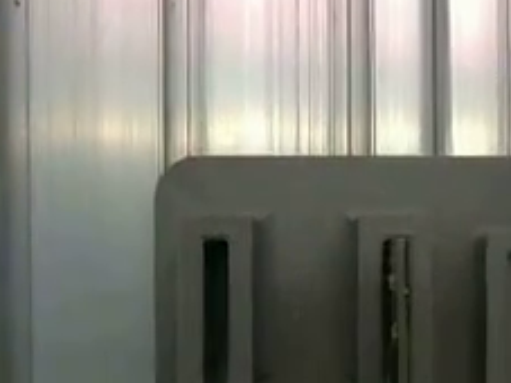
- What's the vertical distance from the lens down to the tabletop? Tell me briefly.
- It's 20.9 cm up.
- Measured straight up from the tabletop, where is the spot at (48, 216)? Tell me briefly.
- It's 0.0 cm up.
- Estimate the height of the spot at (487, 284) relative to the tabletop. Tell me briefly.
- Its height is 1.7 cm.
